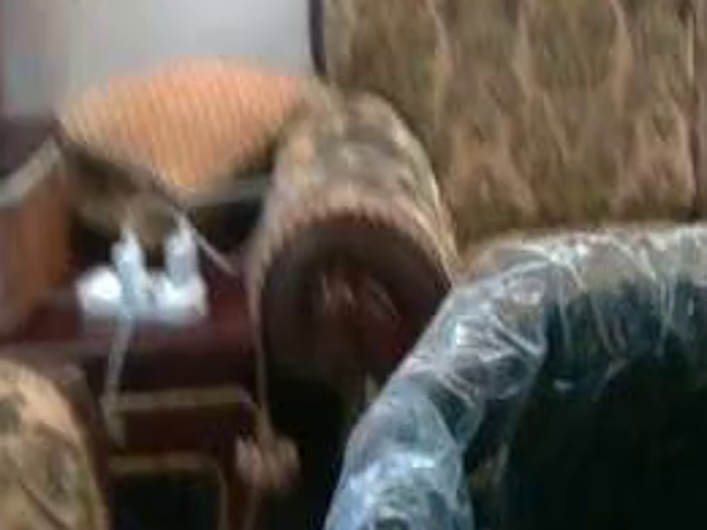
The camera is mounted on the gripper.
Camera-to-point (191, 126) range in metres? Answer in JSON.
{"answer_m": 1.71}
How far from the camera would you say point (85, 308) is in metres? Answer in JSON.
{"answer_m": 1.49}
What's the depth of point (246, 218) in this frame in metres? Answer in JSON.
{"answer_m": 1.60}
Say whether point (615, 438) sits closer to the lens than point (218, 235) does. Answer in JSON.
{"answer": true}
What's the z-distance of point (99, 289) from the camera in metres? Answer in JSON.
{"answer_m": 1.49}
How far do you reckon point (1, 281) is from point (85, 308) in metres? Answer in JSON.
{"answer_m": 0.14}
i need the depth for point (1, 281)
(in metres) Answer in JSON.
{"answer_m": 1.42}
